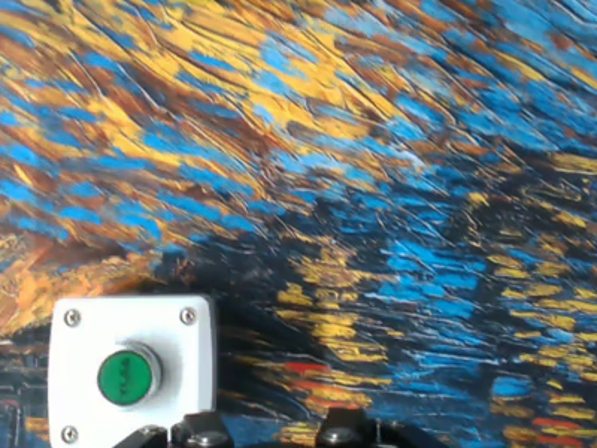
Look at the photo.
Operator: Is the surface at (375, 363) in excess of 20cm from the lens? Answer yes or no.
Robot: Yes.
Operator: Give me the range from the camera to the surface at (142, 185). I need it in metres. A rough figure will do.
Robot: Approximately 0.38m.
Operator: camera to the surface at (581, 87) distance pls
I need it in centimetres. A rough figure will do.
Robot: Approximately 41cm.
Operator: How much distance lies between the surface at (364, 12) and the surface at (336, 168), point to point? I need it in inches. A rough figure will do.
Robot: Approximately 4in.
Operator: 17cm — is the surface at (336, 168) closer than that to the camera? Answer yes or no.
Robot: No.
